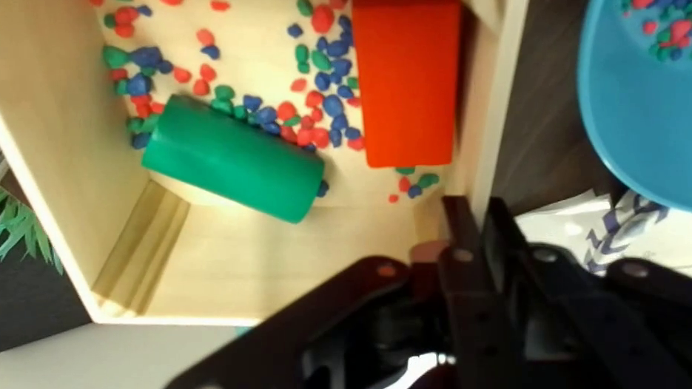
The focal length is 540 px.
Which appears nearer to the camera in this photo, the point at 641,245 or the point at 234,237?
the point at 234,237

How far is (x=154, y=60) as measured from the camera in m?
0.192

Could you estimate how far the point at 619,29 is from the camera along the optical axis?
8.16 inches

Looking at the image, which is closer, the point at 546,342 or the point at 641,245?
the point at 546,342

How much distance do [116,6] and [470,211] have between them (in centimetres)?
13.2

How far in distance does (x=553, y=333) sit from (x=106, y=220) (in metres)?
0.152

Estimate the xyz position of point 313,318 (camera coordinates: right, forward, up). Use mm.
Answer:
(-6, 105, -23)

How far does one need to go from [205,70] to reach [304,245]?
0.258 feet

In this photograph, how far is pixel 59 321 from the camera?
128.3cm

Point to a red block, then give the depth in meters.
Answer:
(405, 75), 0.164 meters

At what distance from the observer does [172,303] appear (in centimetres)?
20.2

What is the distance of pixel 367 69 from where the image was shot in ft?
0.538

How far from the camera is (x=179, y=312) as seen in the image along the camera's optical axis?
0.657 feet

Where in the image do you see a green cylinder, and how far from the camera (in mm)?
(230, 158), 202 mm

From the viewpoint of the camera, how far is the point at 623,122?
0.197 m

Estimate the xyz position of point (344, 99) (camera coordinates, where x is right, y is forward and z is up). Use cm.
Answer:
(0.0, 20.3, 3.6)

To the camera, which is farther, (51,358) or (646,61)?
(51,358)

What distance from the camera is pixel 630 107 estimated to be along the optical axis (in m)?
0.205

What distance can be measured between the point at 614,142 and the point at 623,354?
0.118m
